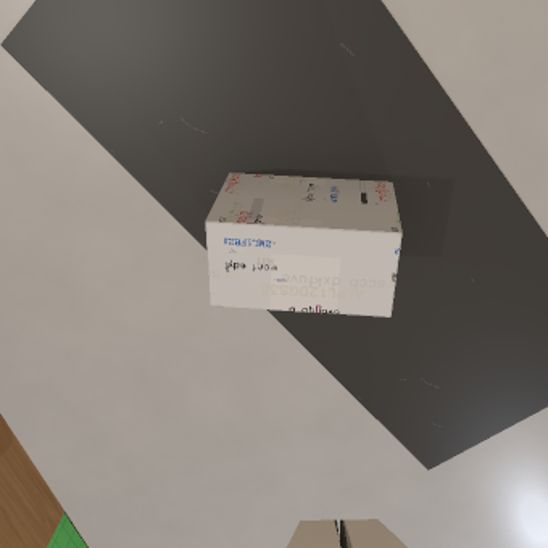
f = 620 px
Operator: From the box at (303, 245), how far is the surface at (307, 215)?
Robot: 2.4 cm
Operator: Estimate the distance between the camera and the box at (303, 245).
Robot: 39.2 cm
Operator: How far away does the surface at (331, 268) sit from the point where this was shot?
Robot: 39.7 cm
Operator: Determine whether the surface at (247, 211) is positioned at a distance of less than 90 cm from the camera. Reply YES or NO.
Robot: YES
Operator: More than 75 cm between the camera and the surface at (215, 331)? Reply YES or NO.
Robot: NO
